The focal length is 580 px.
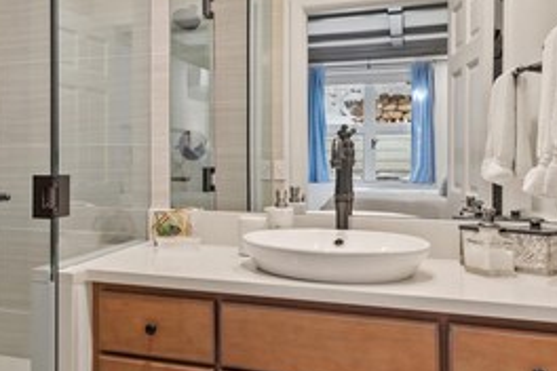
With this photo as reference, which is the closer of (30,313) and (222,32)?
(30,313)

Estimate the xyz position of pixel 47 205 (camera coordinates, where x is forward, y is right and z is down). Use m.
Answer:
(1.43, -0.61, 0.05)

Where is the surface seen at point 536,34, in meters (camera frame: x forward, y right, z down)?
(1.69, 0.63, -0.40)

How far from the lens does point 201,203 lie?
2027mm

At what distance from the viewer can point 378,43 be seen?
6.10 ft

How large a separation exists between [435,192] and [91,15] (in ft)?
3.79

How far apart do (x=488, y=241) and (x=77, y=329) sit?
1039 millimetres

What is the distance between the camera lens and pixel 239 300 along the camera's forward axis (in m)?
1.39

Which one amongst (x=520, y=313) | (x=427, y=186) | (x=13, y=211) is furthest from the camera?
(x=427, y=186)

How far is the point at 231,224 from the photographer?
6.49ft

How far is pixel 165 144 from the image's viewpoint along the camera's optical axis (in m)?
2.01

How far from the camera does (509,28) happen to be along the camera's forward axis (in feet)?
5.78

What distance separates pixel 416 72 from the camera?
185 centimetres

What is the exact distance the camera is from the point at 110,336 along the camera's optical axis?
145 centimetres

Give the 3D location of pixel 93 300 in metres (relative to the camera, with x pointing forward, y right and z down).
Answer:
(1.46, -0.49, 0.31)

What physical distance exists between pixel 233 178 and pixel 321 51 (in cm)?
50

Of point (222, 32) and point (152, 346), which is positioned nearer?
point (152, 346)

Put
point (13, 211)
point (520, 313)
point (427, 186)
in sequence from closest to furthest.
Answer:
point (520, 313)
point (13, 211)
point (427, 186)

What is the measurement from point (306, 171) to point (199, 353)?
746 mm

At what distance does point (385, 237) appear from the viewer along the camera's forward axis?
5.67ft

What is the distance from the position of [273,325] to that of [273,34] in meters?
1.00

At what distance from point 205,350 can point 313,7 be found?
3.67ft

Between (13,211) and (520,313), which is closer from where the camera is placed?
(520,313)
